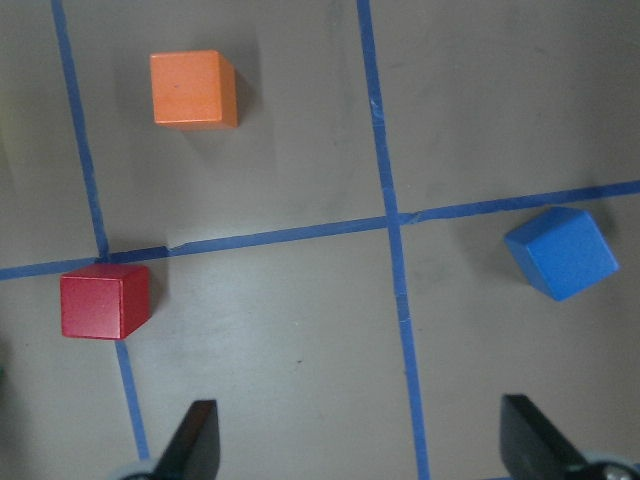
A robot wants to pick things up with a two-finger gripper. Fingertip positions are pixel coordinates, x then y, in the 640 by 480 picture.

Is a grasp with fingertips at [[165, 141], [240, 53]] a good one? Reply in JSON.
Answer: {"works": true}

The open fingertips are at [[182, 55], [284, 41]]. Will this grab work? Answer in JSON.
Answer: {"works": false, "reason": "finger_hits_object"}

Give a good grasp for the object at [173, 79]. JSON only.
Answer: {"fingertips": [[150, 102], [250, 92]]}

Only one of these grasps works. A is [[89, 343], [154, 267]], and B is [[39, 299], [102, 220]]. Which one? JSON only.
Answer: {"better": "A", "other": "slips"}

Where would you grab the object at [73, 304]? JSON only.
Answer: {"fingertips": [[119, 249], [125, 344]]}

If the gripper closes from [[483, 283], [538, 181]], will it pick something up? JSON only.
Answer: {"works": false, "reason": "slips"}

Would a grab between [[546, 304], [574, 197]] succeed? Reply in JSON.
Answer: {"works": true}

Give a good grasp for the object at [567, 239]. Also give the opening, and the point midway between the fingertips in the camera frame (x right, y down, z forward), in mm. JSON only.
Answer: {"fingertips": [[524, 201], [587, 296]], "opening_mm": 89, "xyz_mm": [178, 7, 353]}

